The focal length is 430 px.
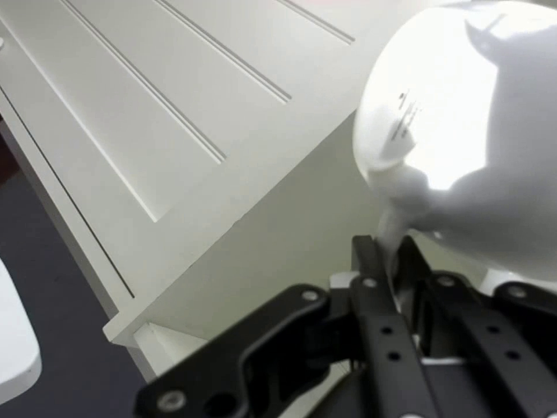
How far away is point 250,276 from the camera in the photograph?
0.325 m

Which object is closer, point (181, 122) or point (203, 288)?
point (203, 288)

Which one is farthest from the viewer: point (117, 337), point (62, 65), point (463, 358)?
point (62, 65)

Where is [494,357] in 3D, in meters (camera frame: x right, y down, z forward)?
(0.044, 0.031, 0.085)

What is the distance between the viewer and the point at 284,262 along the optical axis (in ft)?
1.138

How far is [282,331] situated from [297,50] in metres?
0.293

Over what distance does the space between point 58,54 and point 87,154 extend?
0.534 ft

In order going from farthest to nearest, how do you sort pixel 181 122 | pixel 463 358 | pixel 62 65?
pixel 62 65 → pixel 181 122 → pixel 463 358

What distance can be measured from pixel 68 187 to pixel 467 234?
13.09 inches

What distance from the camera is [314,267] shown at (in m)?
0.389

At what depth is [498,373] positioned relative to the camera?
80mm

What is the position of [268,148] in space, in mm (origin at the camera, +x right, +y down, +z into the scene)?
(-7, -42, 299)

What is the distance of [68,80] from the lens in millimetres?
436

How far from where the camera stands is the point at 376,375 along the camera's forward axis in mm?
80

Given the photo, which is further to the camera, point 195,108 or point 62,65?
point 62,65

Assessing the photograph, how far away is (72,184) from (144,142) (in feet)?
0.230

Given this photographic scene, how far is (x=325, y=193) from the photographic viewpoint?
1.061 feet

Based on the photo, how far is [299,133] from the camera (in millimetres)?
295

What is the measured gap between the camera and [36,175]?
399 mm

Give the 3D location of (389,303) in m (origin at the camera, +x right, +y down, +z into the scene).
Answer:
(0.030, 0.026, 0.113)

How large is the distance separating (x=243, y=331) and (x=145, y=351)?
0.189 meters

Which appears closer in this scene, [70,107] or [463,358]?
[463,358]

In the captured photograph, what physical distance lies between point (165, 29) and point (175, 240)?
23.8 cm
